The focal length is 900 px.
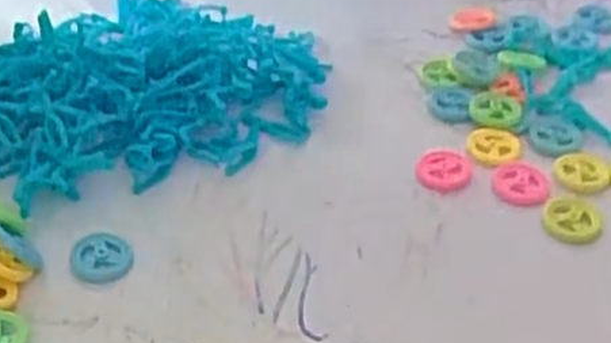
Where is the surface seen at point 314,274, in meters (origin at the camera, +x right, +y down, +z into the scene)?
(0.004, 0.050, 0.436)

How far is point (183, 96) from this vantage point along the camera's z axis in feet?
1.67

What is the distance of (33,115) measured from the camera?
0.49 metres

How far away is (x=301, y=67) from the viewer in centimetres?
54.4

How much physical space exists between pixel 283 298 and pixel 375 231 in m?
0.08

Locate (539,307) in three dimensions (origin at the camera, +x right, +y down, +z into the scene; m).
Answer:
(0.110, 0.064, 0.429)

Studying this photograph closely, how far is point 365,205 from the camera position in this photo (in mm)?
488

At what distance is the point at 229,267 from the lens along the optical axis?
1.433 ft

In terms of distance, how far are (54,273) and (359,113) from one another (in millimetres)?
209

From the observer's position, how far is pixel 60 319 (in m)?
0.40

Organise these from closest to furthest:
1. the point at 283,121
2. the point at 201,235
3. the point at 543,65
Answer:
1. the point at 201,235
2. the point at 283,121
3. the point at 543,65

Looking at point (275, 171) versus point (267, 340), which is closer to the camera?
point (267, 340)

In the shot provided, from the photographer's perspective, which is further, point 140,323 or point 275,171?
point 275,171

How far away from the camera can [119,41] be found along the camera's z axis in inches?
22.71

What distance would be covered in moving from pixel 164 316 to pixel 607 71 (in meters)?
0.33

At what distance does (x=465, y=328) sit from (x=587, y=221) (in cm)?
10.3

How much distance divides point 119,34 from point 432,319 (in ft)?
0.97

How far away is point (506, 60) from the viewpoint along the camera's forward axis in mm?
580

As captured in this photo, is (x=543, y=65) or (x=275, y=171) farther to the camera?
(x=543, y=65)

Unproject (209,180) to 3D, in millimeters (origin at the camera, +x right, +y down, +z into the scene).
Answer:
(-53, 5, 489)

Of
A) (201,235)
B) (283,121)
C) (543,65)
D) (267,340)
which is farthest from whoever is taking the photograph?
(543,65)

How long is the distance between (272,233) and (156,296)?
2.83 inches

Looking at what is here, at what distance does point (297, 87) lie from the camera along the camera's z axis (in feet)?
1.74
